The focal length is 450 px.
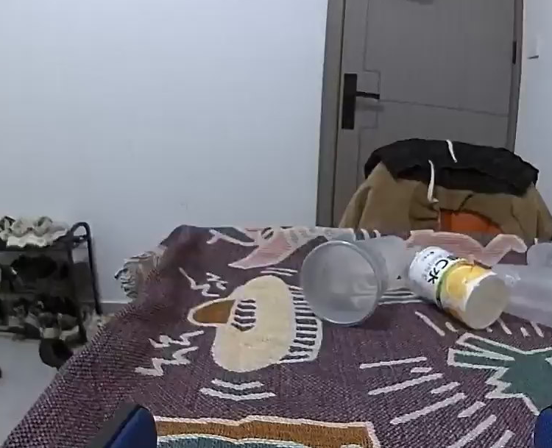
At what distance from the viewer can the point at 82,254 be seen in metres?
1.943

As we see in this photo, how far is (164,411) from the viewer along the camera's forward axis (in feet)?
1.033

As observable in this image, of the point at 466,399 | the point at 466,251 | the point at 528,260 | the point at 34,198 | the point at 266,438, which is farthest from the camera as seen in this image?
the point at 34,198

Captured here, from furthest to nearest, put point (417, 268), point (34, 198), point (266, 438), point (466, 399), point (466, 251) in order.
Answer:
point (34, 198) → point (466, 251) → point (417, 268) → point (466, 399) → point (266, 438)

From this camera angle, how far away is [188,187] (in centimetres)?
195.5

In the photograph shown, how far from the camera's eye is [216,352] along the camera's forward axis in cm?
40.4

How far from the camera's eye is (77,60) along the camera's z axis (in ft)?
5.943

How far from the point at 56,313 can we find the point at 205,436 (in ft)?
6.090

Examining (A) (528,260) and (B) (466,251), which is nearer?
(A) (528,260)

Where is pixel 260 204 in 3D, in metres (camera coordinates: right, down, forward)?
(-0.066, -0.083, 1.976)

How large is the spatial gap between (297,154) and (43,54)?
1.284 meters

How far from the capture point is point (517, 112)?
184.0 centimetres

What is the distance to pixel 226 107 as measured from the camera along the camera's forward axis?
187.7 cm

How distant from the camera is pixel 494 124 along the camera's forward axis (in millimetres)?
1878

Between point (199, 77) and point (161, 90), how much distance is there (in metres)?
0.171

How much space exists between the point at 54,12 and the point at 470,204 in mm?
1918

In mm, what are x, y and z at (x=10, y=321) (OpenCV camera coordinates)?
(-1307, 423, 1898)

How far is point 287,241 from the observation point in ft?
2.202

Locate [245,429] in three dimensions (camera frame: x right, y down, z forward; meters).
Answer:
(-0.024, 0.142, 0.293)

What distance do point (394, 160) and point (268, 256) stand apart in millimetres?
745

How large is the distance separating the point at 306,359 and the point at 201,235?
1.088ft

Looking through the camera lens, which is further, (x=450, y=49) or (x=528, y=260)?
(x=450, y=49)

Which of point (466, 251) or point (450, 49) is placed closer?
point (466, 251)
